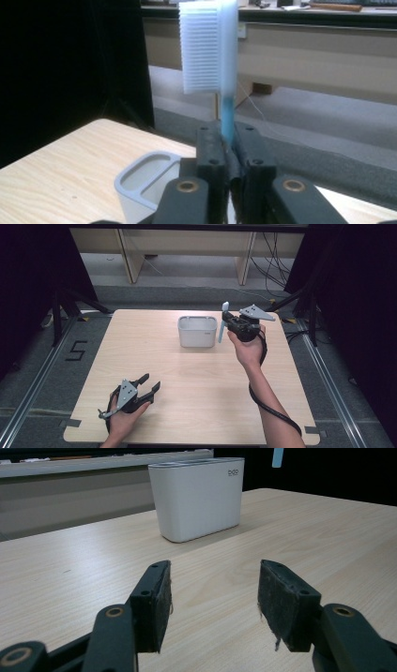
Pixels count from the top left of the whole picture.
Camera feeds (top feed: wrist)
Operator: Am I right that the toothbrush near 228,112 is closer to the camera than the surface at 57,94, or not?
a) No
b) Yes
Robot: b)
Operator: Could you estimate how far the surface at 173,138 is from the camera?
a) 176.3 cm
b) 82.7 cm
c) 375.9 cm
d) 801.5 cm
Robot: a)
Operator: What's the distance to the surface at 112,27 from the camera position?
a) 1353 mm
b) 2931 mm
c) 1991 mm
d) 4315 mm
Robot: a)
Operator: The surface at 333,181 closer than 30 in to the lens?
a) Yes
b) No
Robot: b)
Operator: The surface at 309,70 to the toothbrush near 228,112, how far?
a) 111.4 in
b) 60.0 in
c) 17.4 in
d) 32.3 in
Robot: b)
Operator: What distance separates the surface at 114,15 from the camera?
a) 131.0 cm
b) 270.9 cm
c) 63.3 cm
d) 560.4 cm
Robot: a)
